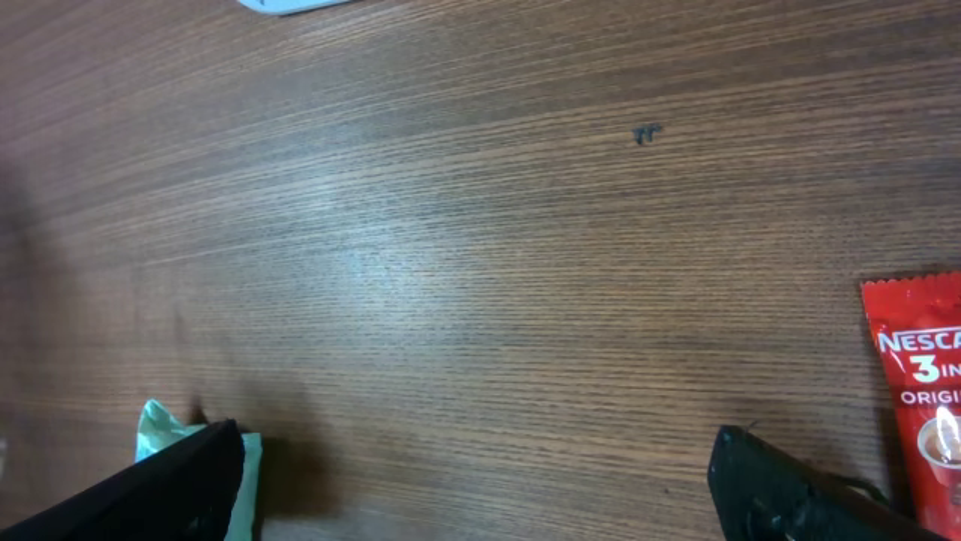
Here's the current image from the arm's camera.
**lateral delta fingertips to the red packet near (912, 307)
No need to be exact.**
right 14 centimeters

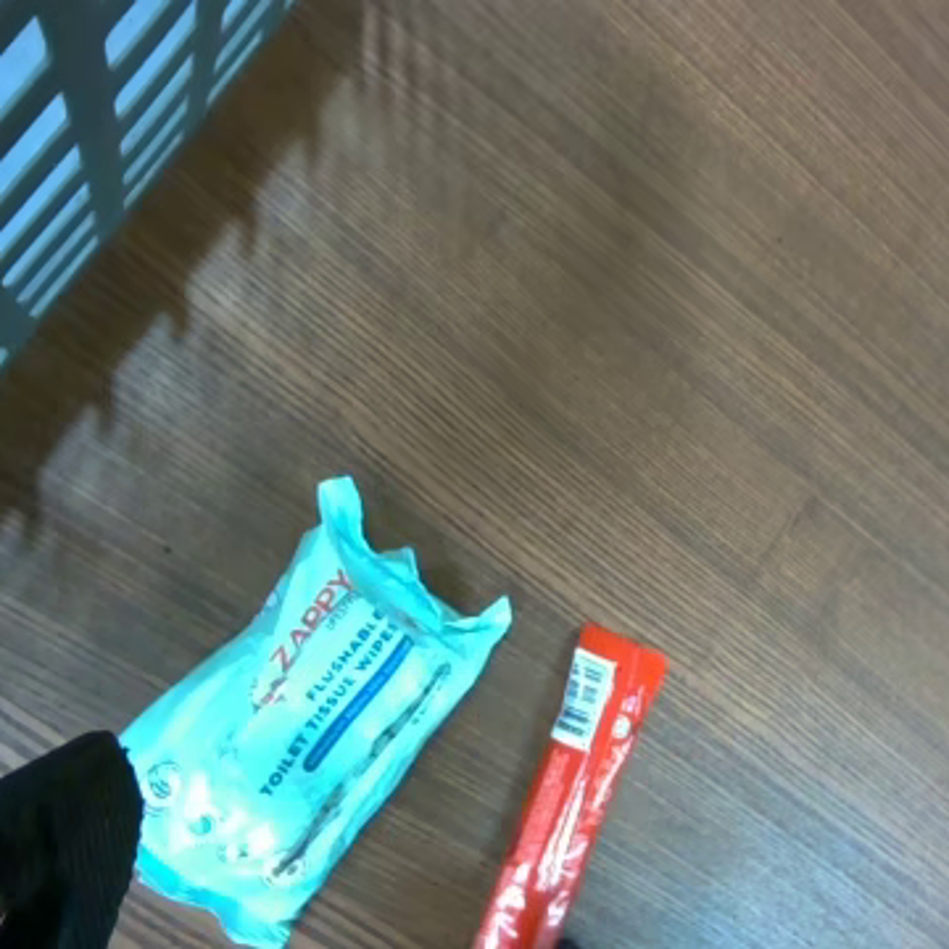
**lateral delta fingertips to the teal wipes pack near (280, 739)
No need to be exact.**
left 8 centimeters

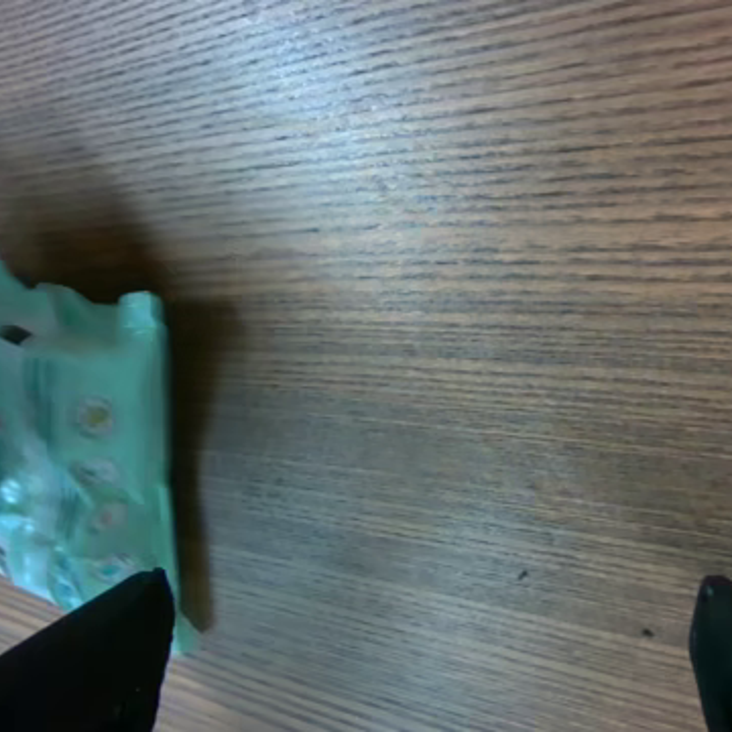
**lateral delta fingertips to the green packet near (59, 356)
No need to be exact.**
left 10 centimeters

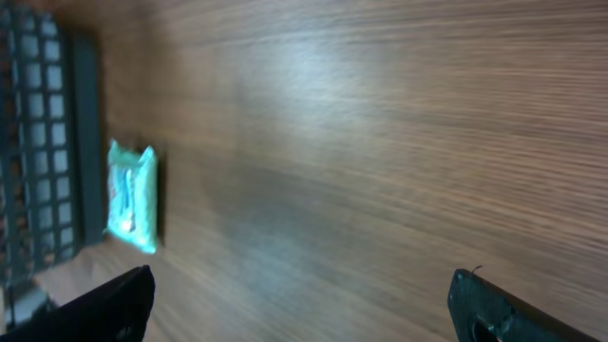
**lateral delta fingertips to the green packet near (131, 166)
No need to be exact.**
left 19 centimeters

